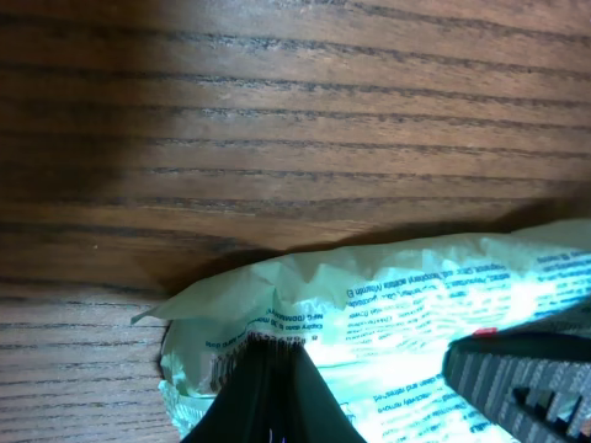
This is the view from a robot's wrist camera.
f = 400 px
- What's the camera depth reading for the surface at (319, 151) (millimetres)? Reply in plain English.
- The surface at (319, 151) is at a depth of 87 millimetres.
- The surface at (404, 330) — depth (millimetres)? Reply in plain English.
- The surface at (404, 330) sits 99 millimetres from the camera.
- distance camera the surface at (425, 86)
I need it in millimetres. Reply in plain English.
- The estimated depth of the surface at (425, 86) from the camera is 89 millimetres.
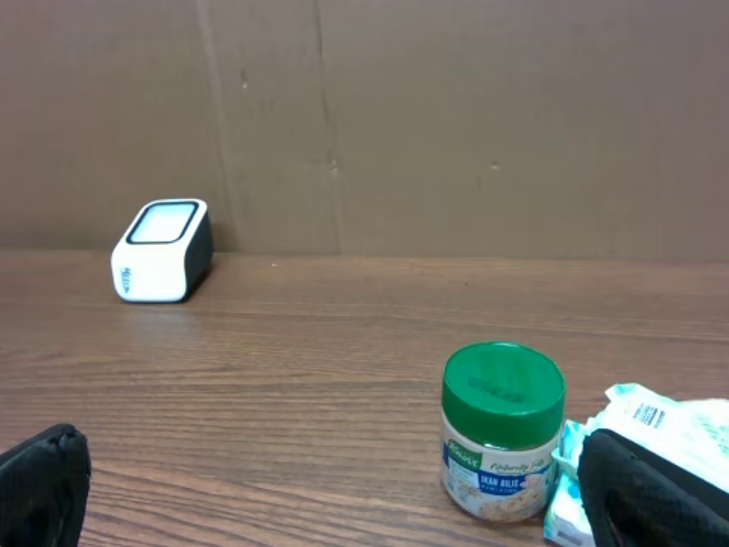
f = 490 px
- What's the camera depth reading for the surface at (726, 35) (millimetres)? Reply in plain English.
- The surface at (726, 35) is at a depth of 477 millimetres.
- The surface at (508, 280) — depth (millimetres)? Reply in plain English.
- The surface at (508, 280) sits 557 millimetres from the camera.
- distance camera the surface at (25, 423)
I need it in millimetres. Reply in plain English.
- The estimated depth of the surface at (25, 423) from the camera is 383 millimetres.
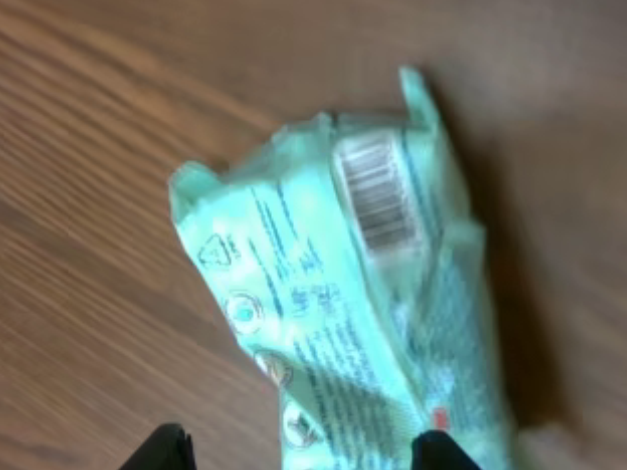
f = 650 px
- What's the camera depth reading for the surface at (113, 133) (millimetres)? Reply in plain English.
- The surface at (113, 133) is at a depth of 205 millimetres.
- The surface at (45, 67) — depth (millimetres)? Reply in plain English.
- The surface at (45, 67) sits 208 millimetres from the camera.
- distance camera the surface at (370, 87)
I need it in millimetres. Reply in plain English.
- The estimated depth of the surface at (370, 87) from the camera is 168 millimetres.
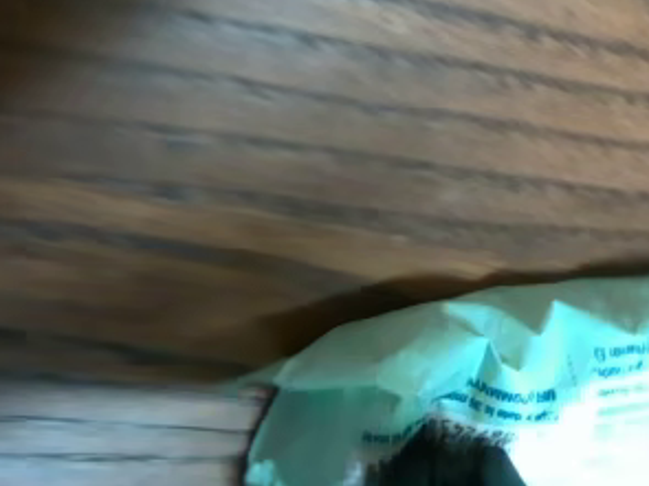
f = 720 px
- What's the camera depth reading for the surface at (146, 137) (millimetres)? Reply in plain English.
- The surface at (146, 137) is at a depth of 77 millimetres.
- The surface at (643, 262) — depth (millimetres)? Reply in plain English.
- The surface at (643, 262) sits 107 millimetres from the camera.
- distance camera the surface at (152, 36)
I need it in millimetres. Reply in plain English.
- The estimated depth of the surface at (152, 36) from the camera is 72 millimetres.
